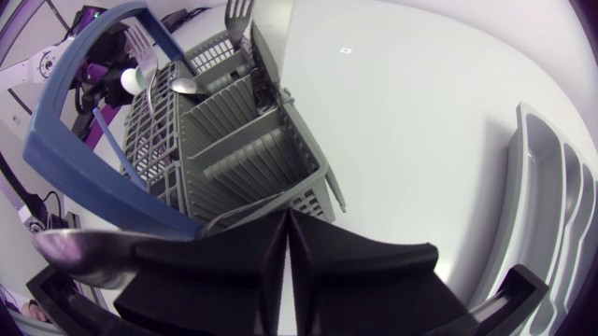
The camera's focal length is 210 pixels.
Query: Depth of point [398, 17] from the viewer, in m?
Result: ~0.34 metres
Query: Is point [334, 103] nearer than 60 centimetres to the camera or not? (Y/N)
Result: Y
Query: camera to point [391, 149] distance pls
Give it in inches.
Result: ~8 inches
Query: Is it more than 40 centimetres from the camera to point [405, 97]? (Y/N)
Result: N
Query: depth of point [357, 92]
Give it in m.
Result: ~0.26 metres
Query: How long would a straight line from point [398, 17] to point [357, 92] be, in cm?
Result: ~27 centimetres
